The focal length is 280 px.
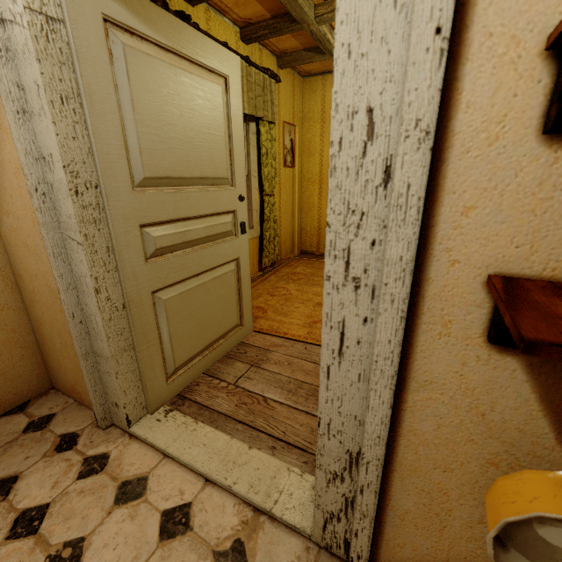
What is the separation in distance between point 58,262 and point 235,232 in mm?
1141

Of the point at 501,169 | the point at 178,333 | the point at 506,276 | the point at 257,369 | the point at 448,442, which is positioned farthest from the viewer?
the point at 257,369

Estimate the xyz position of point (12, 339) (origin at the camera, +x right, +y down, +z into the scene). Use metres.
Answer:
(-1.64, 0.36, 1.72)

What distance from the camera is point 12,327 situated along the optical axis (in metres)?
1.71

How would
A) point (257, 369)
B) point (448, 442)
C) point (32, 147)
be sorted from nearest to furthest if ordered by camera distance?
point (448, 442), point (32, 147), point (257, 369)

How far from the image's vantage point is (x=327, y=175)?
4828 mm

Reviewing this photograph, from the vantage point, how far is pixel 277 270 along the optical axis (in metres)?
4.42

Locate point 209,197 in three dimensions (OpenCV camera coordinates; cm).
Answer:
(-47, -55, 183)

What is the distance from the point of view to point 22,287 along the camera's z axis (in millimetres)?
1684

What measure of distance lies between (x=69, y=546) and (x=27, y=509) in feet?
1.01

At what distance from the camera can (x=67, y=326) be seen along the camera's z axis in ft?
5.12

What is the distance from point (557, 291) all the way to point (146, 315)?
1612mm

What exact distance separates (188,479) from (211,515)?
8.2 inches

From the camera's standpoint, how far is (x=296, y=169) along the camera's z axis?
4.82 metres

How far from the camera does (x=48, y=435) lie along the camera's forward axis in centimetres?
158

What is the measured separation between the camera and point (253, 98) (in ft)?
10.4

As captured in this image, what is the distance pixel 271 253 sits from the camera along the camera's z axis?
4.30 metres

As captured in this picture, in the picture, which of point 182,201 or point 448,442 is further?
point 182,201

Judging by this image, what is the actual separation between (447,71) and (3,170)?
6.13ft

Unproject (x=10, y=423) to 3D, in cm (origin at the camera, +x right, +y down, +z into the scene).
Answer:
(-159, 84, 166)

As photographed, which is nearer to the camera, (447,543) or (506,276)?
(506,276)

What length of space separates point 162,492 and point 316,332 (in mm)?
1644

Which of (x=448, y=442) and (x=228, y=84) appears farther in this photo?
(x=228, y=84)
